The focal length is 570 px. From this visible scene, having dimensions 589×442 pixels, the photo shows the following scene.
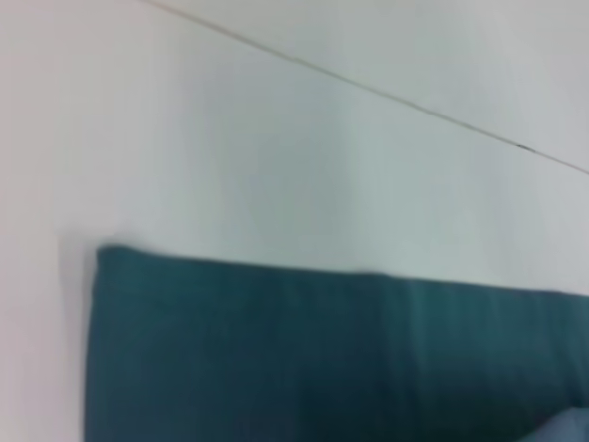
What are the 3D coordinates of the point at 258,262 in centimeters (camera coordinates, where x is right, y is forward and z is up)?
(-1.8, 29.0, -2.1)

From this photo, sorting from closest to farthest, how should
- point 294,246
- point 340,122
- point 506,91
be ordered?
point 294,246 → point 340,122 → point 506,91

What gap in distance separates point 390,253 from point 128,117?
0.558ft

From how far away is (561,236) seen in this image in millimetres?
473

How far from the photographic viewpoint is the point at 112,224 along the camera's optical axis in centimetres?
25.5

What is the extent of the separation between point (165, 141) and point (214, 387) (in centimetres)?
12.2

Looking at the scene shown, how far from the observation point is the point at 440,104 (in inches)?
17.33

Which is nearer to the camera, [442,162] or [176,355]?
[176,355]

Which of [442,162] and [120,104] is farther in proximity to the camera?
[442,162]

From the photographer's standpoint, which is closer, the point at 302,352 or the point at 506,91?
the point at 302,352

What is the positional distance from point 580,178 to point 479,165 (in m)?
0.148

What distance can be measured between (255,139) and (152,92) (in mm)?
61

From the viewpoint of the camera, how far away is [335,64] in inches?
15.13

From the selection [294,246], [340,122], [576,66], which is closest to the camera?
[294,246]

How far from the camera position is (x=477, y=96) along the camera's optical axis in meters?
0.477

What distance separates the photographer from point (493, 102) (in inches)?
19.17

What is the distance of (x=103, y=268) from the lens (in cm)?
24.4

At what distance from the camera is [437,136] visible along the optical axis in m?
0.423

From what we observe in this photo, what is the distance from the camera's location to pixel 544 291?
1.387 feet

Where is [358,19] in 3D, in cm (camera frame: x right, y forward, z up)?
(4.6, 41.7, 14.6)

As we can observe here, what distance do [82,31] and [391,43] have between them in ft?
0.769

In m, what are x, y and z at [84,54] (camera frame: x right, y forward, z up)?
(-0.101, 0.277, 0.080)

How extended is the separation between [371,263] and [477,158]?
161mm
